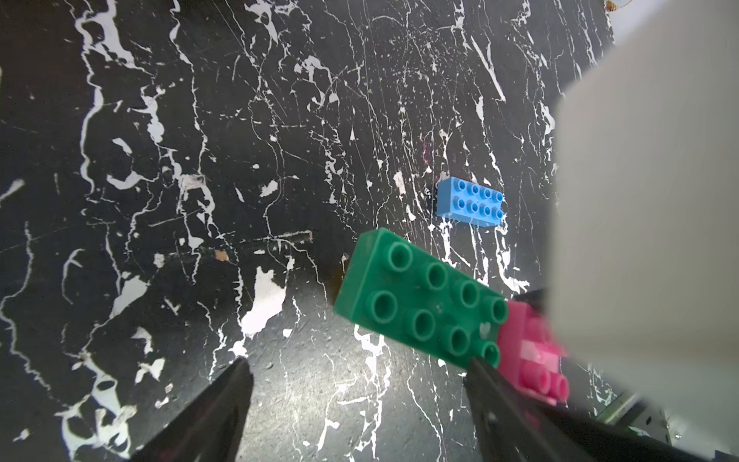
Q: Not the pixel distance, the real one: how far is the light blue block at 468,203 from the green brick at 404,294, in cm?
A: 17.6 centimeters
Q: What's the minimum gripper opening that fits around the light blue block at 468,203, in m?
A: 0.036 meters
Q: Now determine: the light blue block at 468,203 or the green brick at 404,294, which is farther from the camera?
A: the light blue block
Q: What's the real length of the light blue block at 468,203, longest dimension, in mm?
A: 65 millimeters
